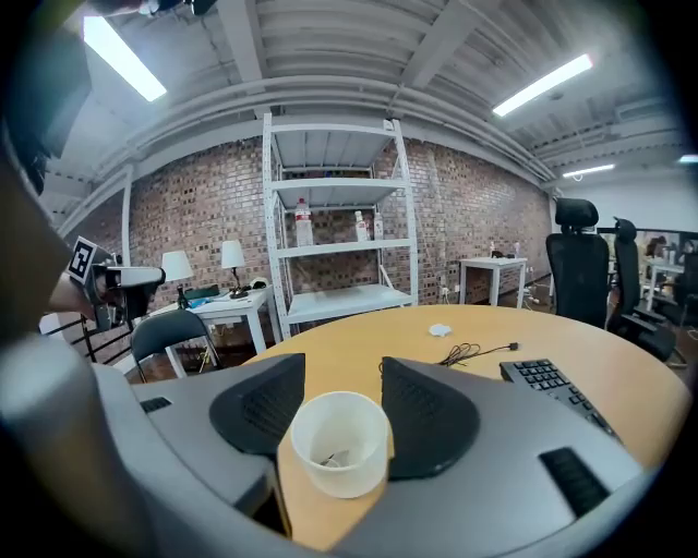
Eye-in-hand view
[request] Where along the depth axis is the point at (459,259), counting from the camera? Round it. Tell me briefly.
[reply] 1.9 m or so.
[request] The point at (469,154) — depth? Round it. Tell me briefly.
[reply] Looks like 1.7 m.
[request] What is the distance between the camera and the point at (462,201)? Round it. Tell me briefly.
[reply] Estimated at 1.7 m.
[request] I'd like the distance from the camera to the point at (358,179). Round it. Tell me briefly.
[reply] Depth: 0.9 m.
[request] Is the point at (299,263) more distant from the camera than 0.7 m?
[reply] Yes.
